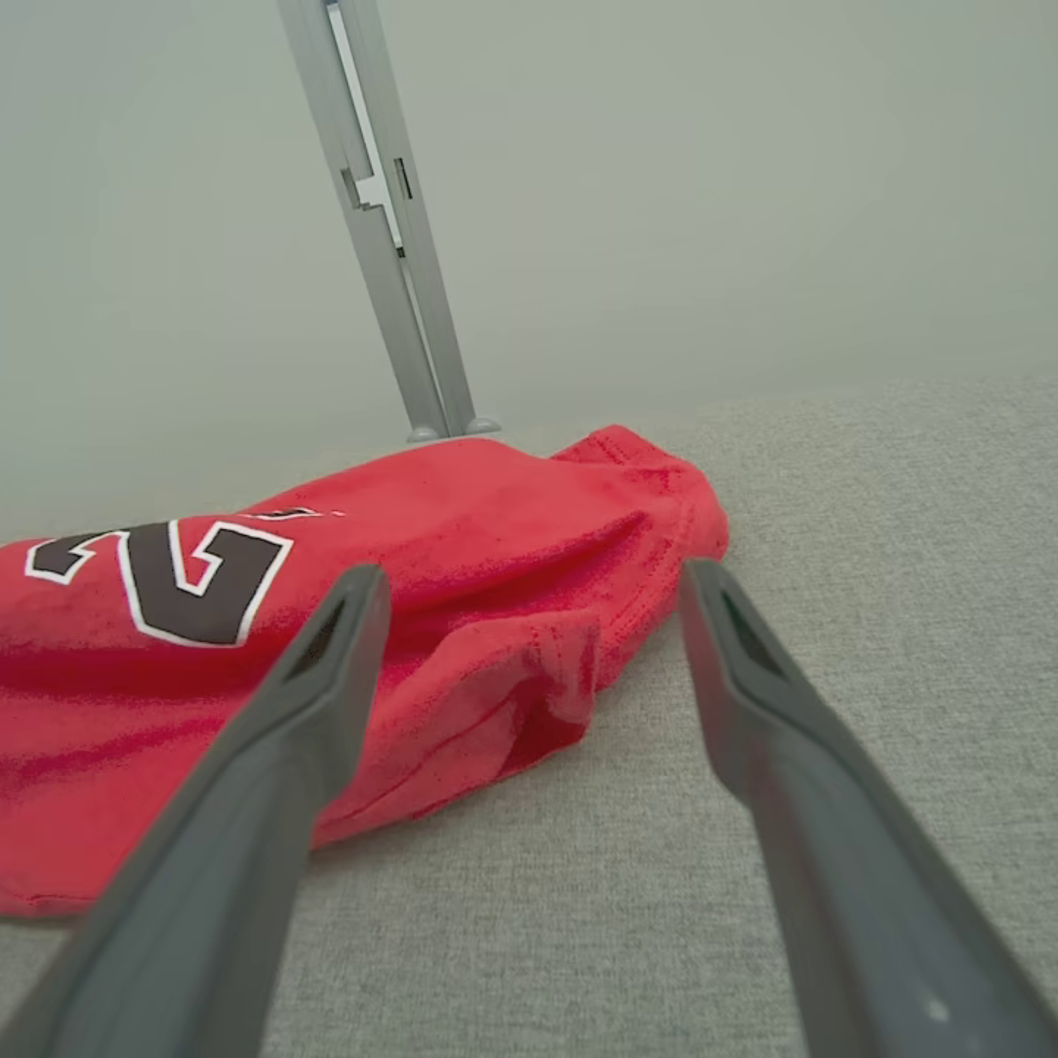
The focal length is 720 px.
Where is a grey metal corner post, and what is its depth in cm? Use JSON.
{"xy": [353, 100], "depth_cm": 62.5}
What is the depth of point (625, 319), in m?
0.700
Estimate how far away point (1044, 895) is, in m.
0.162
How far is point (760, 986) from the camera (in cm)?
15.9
